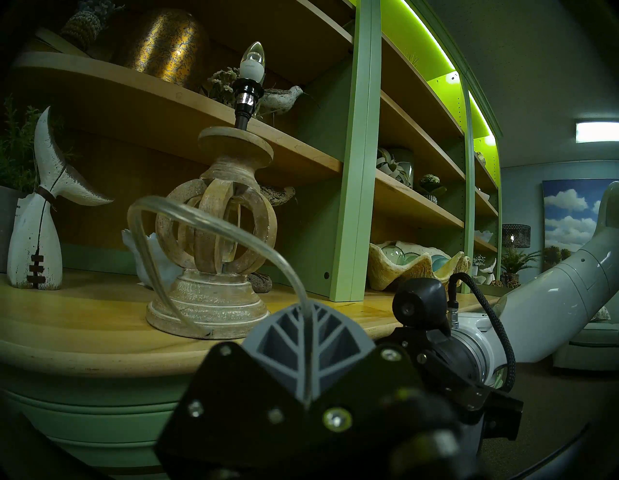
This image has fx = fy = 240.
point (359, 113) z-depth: 555 millimeters
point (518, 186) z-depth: 2706 millimeters
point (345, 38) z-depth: 552 millimeters
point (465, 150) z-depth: 1165 millimeters
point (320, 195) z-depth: 609 millimeters
